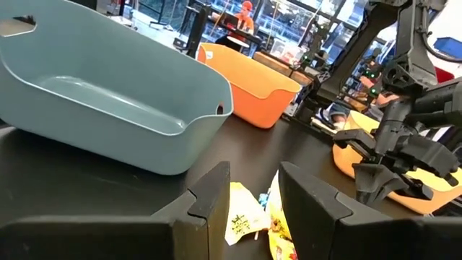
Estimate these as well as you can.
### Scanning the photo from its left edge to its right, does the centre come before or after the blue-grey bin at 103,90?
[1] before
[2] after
[2] after

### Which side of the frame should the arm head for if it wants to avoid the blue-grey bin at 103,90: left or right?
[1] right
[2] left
[1] right

